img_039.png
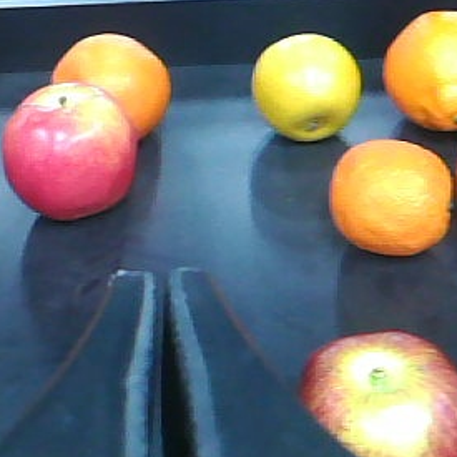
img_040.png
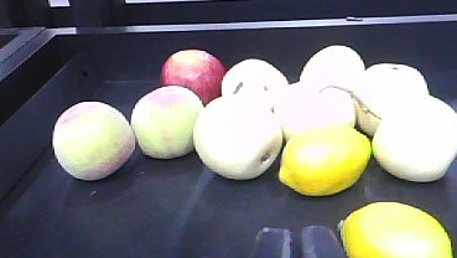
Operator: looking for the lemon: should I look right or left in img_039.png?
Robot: Right.
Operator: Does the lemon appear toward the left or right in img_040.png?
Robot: Right.
